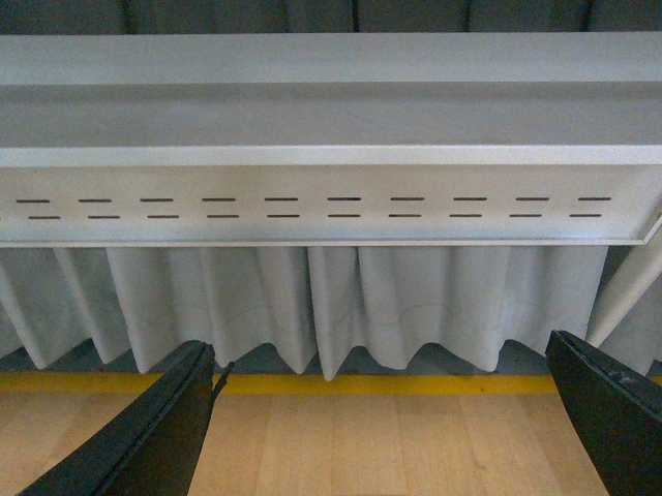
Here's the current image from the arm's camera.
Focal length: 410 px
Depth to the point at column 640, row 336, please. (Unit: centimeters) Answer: 69.4 centimeters
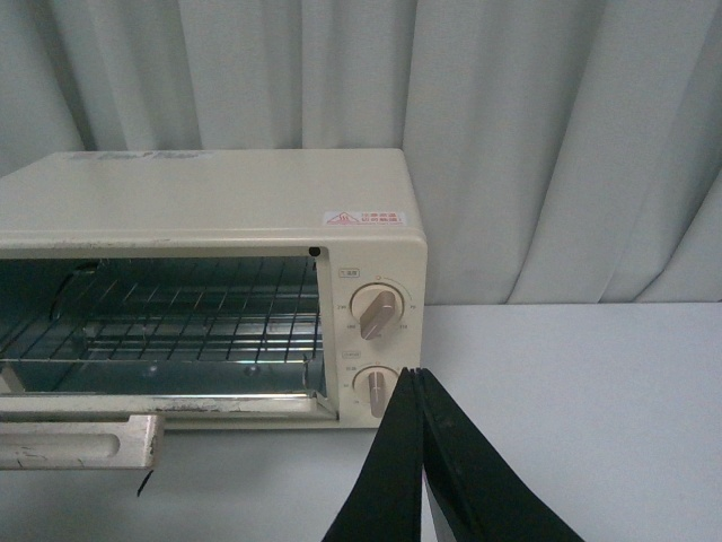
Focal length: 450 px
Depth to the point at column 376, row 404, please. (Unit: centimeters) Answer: 33.4 centimeters
